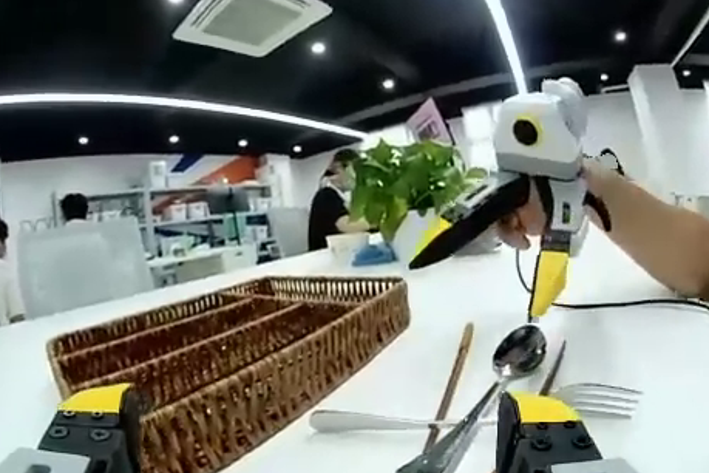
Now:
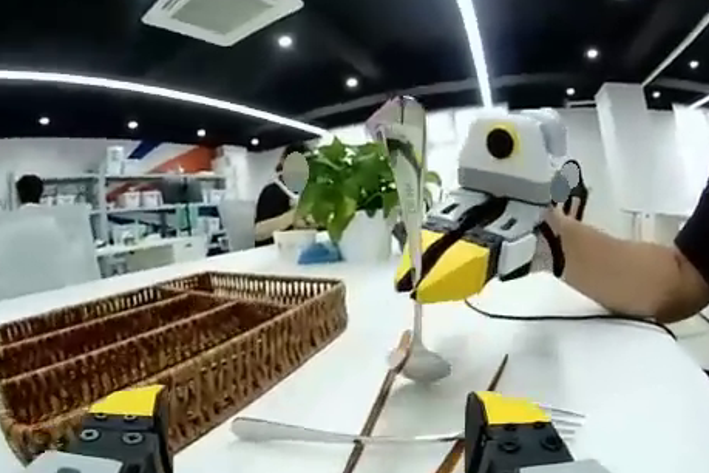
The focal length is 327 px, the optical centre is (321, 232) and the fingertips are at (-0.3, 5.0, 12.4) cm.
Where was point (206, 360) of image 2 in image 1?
[282, 358]
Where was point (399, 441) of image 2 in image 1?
[472, 423]
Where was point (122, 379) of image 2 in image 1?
[194, 380]
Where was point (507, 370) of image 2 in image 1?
[566, 355]
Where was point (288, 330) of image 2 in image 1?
[357, 327]
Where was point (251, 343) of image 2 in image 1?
[324, 340]
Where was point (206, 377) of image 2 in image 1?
[283, 374]
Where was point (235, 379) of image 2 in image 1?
[310, 375]
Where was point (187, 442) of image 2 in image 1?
[267, 436]
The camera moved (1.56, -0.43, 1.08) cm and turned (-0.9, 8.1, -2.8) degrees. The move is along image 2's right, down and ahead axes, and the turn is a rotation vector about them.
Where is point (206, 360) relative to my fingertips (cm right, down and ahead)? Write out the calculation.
Match in image 1: (282, 358)
Lens distortion: too large to triangulate
Depth by eye: about 18.0 cm
Right of the camera: about -7.0 cm
Down from the camera: about 7.9 cm
Offset = (right, down, depth) - fingertips = (-7.0, 7.9, 18.0) - (-0.3, 5.0, 12.4) = (-6.7, 2.9, 5.6) cm
Would closing now pinch that exact spot? no
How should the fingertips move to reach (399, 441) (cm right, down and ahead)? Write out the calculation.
Match in image 1: (472, 423)
Lens distortion: too large to triangulate
Depth by eye: about 14.3 cm
Right of the camera: about 4.1 cm
Down from the camera: about 11.0 cm
Offset = (right, down, depth) - fingertips = (4.1, 11.0, 14.3) - (-0.3, 5.0, 12.4) = (4.4, 6.0, 1.9) cm
Would closing now pinch that exact spot? no
